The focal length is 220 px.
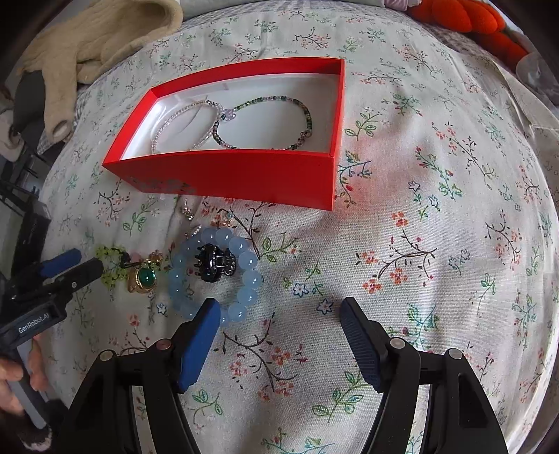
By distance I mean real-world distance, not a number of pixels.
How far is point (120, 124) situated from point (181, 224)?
0.240 m

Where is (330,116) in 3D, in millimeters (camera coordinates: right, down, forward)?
(28, -74, 104)

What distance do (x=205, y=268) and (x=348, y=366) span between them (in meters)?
0.102

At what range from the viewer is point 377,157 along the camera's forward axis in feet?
0.461

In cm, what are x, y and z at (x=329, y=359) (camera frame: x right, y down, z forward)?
(2.8, 6.4, 10.9)

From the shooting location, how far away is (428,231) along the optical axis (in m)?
0.121

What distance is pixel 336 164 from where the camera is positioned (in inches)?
3.61

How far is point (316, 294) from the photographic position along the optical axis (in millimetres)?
124

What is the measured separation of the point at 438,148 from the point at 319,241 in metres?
0.138

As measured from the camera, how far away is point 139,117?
14.0cm

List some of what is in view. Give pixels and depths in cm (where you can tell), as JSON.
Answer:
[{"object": "floral cloth", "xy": [419, 244], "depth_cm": 12.0}, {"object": "open red cardboard box", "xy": [226, 175], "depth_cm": 11.5}, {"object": "pale blue bead bracelet", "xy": [244, 260]}]

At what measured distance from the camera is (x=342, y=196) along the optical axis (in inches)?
5.40

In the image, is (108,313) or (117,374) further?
(108,313)

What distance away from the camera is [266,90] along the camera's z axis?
122 millimetres

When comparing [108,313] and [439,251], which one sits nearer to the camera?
[439,251]

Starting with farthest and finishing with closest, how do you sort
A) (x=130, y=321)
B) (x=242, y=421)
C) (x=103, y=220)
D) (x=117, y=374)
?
1. (x=103, y=220)
2. (x=130, y=321)
3. (x=242, y=421)
4. (x=117, y=374)

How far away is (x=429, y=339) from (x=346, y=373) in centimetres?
6.1

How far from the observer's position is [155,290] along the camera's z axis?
0.147 metres
